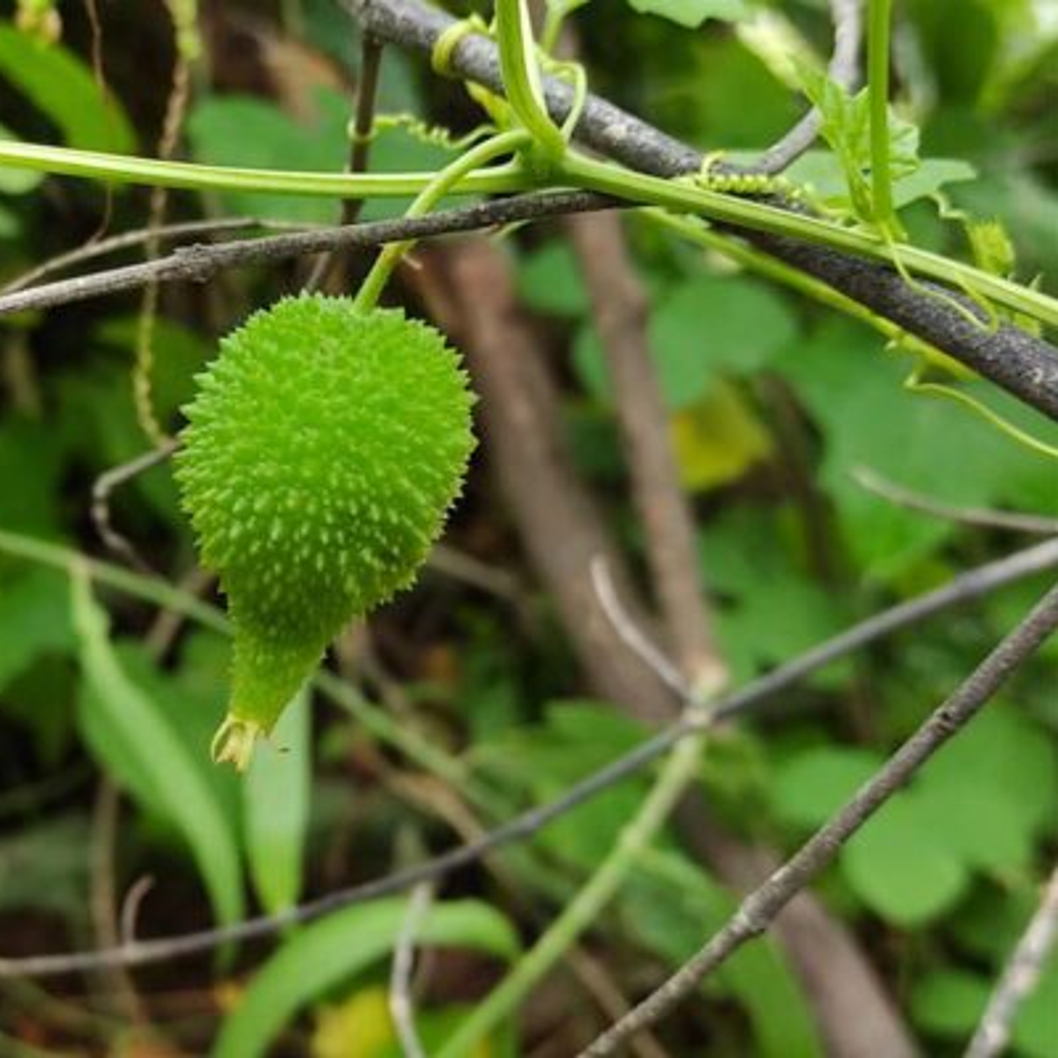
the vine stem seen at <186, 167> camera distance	40.2 cm
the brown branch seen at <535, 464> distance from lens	65.2 cm
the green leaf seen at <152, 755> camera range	60.0 cm
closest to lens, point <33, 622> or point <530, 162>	point <530, 162>
